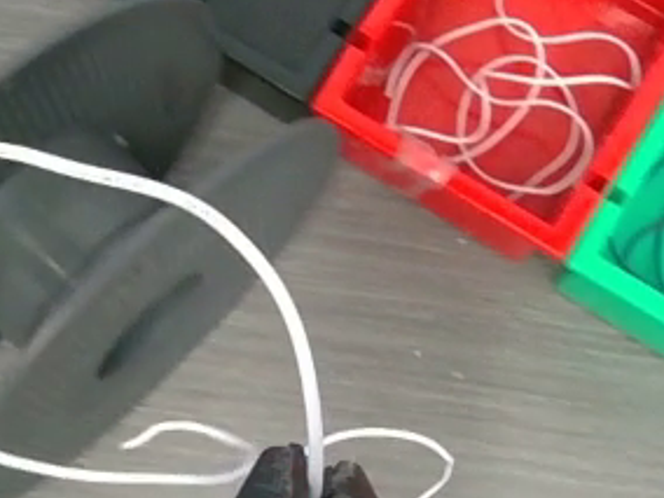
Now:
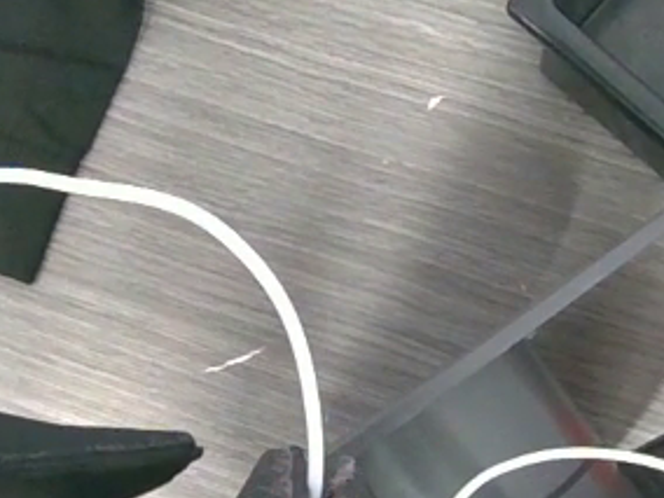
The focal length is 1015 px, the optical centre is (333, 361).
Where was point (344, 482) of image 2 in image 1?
on the gripper
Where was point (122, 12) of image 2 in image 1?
out of view
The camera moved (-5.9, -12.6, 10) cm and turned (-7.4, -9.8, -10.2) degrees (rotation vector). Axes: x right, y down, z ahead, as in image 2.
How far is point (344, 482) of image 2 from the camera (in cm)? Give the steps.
Match in image 1: it moves with the camera, so can't triangulate
Depth ~ 13.0 cm
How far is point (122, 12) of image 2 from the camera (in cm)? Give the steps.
Match in image 1: out of view, so can't triangulate
Depth ~ 38.8 cm
